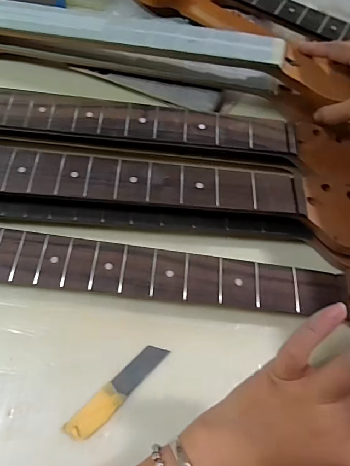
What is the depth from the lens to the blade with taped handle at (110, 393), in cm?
28.9
